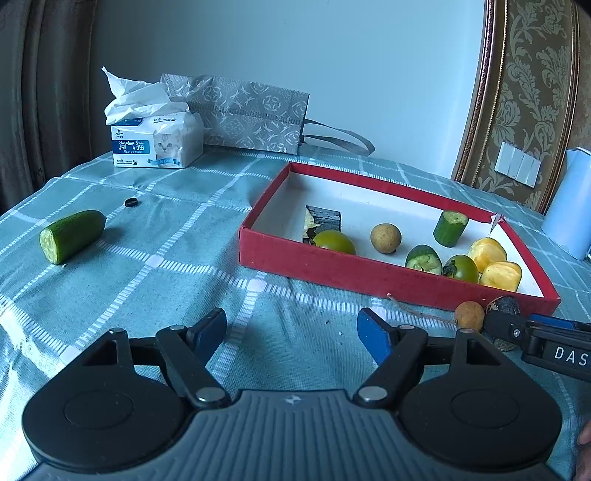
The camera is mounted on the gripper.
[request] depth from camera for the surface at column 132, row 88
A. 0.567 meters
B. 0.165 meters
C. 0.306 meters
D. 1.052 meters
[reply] C.
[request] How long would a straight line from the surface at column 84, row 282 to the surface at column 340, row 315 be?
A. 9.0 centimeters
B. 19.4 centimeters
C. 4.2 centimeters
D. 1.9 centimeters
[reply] B.
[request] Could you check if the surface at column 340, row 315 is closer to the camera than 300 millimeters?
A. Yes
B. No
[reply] A.
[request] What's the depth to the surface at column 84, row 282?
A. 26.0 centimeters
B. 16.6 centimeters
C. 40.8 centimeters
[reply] B.
